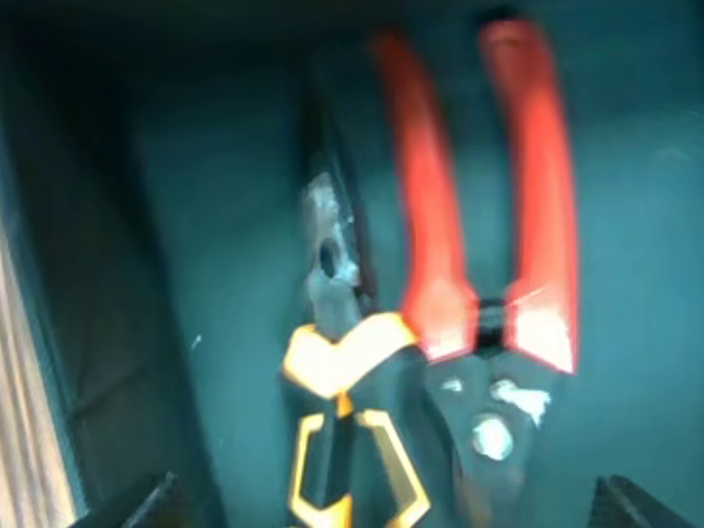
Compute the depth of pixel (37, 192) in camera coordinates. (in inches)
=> Close to 4.8 inches.
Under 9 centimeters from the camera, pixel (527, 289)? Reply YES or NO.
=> NO.
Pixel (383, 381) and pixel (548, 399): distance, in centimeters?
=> roughly 5.1 centimeters
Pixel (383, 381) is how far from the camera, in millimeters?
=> That's 160 millimeters.
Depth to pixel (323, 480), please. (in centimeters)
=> Roughly 16.9 centimeters.
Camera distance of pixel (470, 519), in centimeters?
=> It's roughly 17.3 centimeters from the lens.
